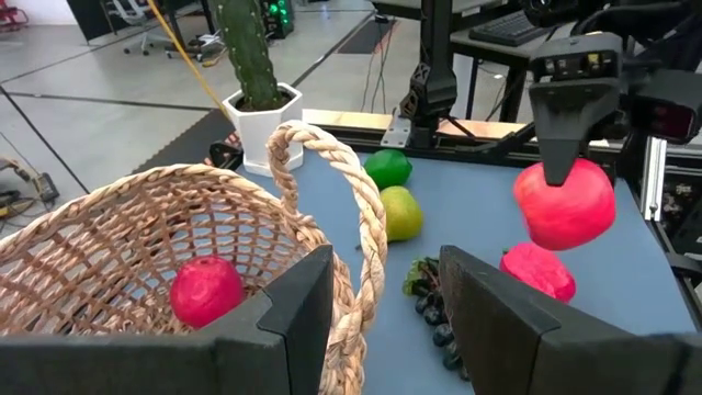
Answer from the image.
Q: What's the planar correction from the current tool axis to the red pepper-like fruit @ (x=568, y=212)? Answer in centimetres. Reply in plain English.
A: In the tool frame, pointing the fingers straight at the red pepper-like fruit @ (x=568, y=212) calls for a shift of 14.9 cm right and 4.2 cm down.
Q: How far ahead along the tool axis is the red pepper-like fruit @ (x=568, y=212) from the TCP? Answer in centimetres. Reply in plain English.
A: 14.8 cm forward.
